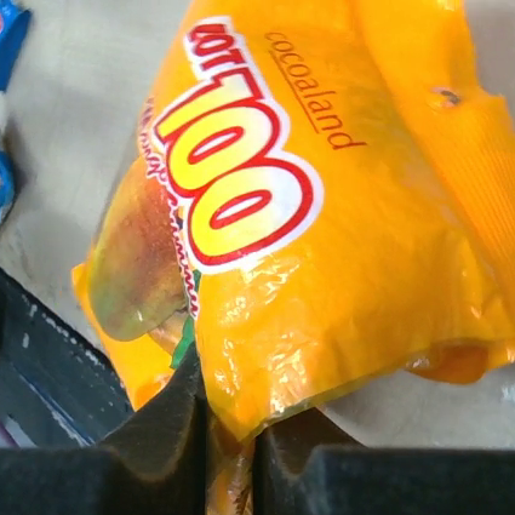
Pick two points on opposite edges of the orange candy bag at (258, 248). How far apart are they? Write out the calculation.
Actual size ≈ 13.6 cm
Endpoints: (102, 340), (503, 104)
Size in pixels = √((503 − 102)² + (340 − 104)²) = 465 px
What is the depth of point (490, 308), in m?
0.096
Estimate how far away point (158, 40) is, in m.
0.258
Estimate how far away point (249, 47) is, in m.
0.117
